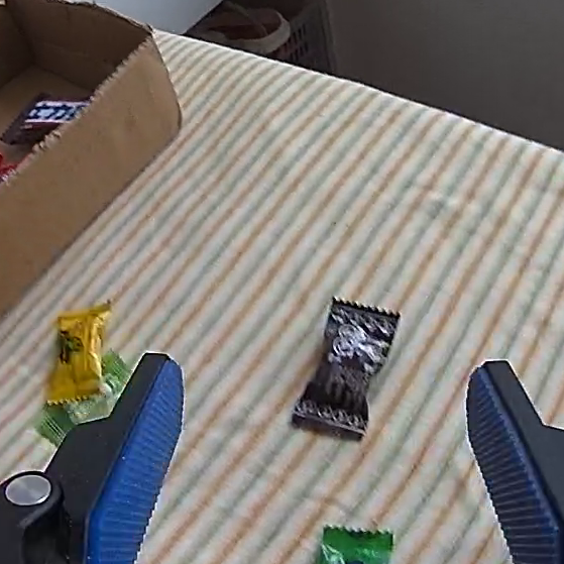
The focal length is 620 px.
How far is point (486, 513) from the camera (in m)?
0.194
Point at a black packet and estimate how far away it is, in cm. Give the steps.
Pixel: (357, 337)
Endpoints: (325, 432), (364, 305)
Size in the image = √((364 − 325)² + (432 − 305)²) = 133 px
Physical size ≈ 5.2 cm
Depth = focal length × physical size ÷ size in the image = 620 × 5.2 ÷ 133 = 24.2 cm
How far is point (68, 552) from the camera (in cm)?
6.5
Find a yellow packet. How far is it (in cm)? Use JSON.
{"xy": [77, 377], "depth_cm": 24.0}
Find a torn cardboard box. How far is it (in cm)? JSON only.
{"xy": [26, 45], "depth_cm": 38.3}
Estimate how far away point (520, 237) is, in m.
0.261
